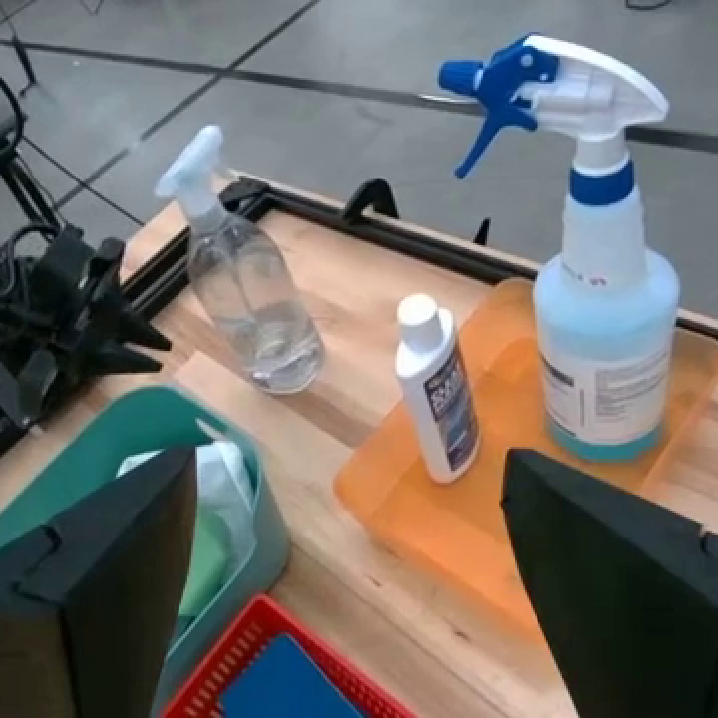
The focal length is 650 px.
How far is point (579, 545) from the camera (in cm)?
8.1
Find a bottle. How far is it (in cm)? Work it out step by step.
Pixel: (240, 278)
Endpoints: (195, 286), (275, 247)
Span in the image = √((275 − 195)² + (286 − 247)²) = 89 px
Actual span ≈ 7.3 cm
Depth = focal length × actual span / span in the image = 650 × 7.3 / 89 = 53.3 cm
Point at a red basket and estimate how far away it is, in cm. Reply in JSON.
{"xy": [262, 621], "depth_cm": 46.8}
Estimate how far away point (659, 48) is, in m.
2.332
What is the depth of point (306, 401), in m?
0.648
